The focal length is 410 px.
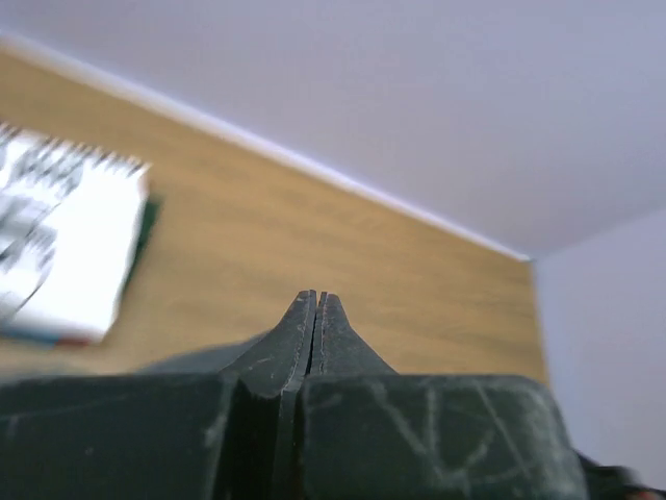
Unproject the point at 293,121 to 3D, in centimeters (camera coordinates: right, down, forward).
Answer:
(-6.9, -22.2, 67.2)

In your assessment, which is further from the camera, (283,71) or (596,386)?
(596,386)

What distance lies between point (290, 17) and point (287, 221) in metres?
0.300

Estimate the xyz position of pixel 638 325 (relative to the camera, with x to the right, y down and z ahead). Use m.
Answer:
(0.592, 0.136, 0.788)

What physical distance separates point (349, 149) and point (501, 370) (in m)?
0.524

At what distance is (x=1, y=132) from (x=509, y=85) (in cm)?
63.4

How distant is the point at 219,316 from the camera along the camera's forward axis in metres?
0.565

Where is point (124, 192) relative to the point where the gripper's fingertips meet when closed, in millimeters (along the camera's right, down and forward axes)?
(-236, -89, 312)

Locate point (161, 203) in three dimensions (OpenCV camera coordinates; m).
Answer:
(-0.251, -0.075, 0.585)

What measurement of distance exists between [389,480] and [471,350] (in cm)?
81.8

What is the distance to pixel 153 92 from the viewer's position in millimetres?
636

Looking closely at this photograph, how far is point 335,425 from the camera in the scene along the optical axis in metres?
0.032

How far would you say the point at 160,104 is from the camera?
2.124 ft

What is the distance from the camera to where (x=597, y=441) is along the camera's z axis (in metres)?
0.798

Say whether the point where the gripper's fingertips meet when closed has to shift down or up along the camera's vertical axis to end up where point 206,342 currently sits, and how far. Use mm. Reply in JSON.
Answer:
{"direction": "down", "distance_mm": 99}

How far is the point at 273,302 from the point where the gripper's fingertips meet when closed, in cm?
47.6

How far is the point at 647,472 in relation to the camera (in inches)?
28.23

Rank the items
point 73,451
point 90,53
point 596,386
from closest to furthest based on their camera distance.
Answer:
point 73,451
point 90,53
point 596,386

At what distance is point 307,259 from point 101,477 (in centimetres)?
64.6

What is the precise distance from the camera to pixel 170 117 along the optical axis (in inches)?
25.53

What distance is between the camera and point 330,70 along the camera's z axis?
0.583 meters

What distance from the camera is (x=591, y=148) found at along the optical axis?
0.678m

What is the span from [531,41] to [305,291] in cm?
46.9

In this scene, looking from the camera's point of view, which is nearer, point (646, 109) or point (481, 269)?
point (646, 109)

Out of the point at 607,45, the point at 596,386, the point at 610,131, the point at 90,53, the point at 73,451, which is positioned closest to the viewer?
the point at 73,451

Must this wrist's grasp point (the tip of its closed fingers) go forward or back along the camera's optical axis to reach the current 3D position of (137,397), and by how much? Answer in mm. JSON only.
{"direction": "back", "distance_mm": 117}

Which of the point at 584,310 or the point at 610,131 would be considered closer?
the point at 610,131
